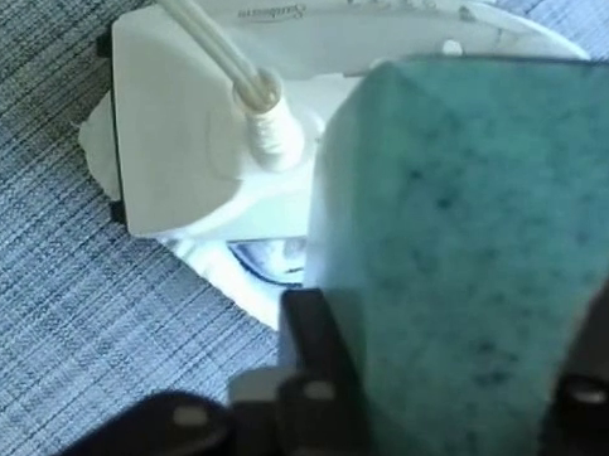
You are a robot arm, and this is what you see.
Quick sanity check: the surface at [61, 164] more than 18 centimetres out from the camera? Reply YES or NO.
YES
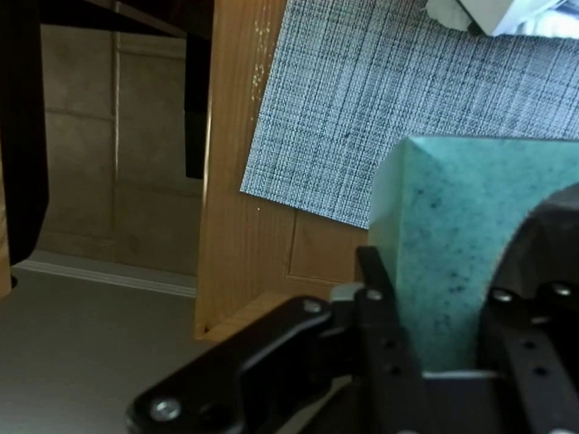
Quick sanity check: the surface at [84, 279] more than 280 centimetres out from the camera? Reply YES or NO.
NO
